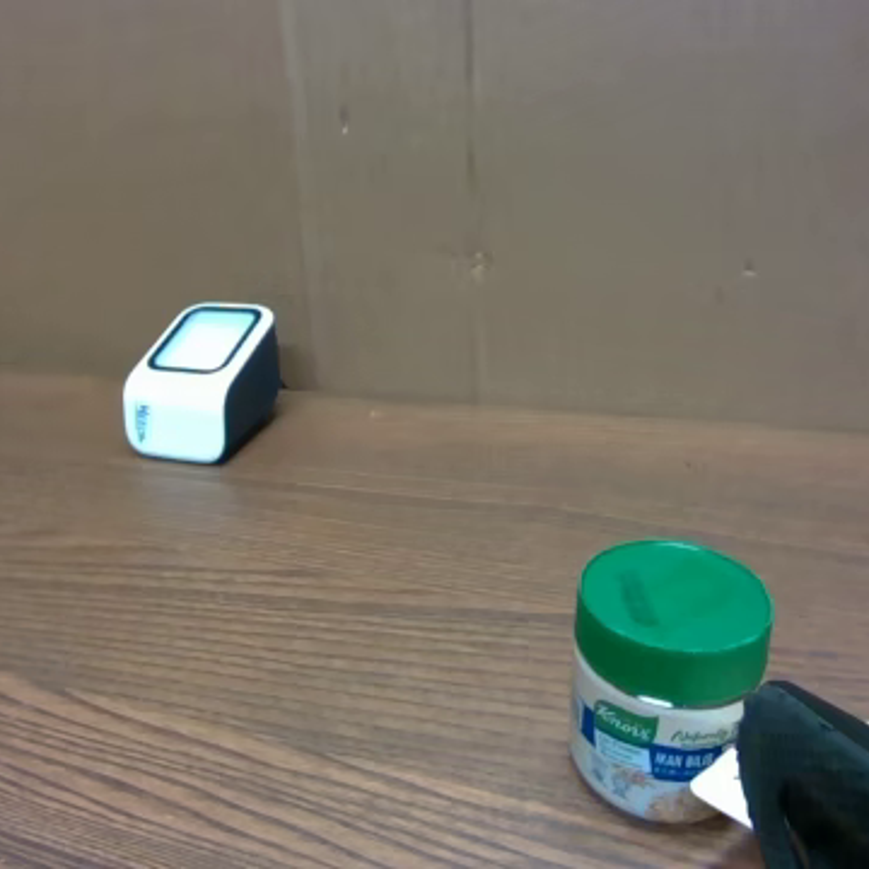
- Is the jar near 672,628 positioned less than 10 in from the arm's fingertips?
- yes
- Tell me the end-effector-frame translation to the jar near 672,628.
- right by 4.0 in, down by 3.8 in and forward by 5.5 in
